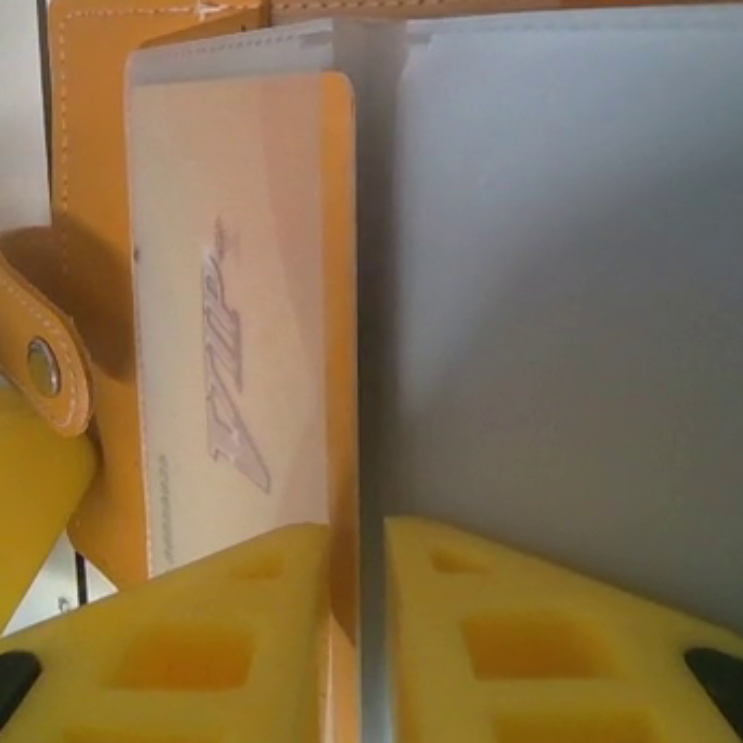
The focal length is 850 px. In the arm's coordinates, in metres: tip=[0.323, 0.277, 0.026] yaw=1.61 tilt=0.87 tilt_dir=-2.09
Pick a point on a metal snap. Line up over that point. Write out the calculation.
Metal snap: at (41, 365)
Spot straight below the gripper: (358, 564)
Gap right in the picture ≈ -0.070 m
Gap up in the picture ≈ 0.014 m
Picture right, in the arm's axes = (cos(yaw), sin(yaw)) = (cos(1.61), sin(1.61)) = (-0.039, 0.999)
Picture up, in the arm's axes = (-sin(yaw), cos(yaw)) = (-0.999, -0.039)
Move = gap right × picture right + gap up × picture up = -0.070 × (-0.039, 0.999) + 0.014 × (-0.999, -0.039) = (-0.011, -0.070) m
Goal = tip + move = (0.323, 0.277) + (-0.011, -0.070) = (0.312, 0.207) m
Distance to move = √((-0.011)² + (-0.070)²) = 0.071 m
Lined up to begin with (within 0.02 m)? 0.071 ≥ 0.02, so no
